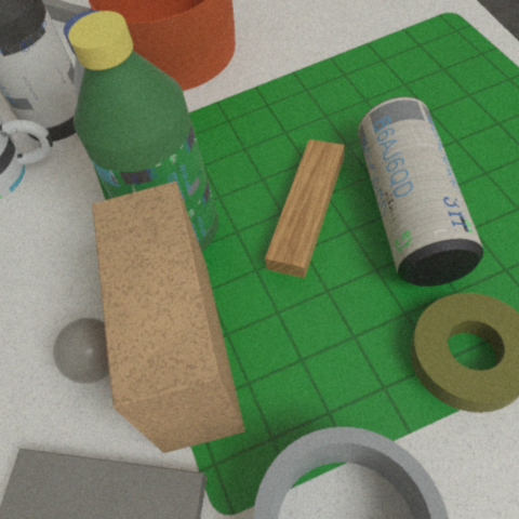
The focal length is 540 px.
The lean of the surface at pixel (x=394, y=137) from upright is 67 deg.
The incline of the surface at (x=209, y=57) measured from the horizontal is 86 deg.
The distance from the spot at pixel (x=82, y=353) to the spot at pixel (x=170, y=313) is 9 centimetres.
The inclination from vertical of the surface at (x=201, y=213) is 0 deg.
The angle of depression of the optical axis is 58 deg.
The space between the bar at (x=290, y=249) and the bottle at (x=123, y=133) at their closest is 5 centimetres.
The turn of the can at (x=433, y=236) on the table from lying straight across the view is 84 deg.
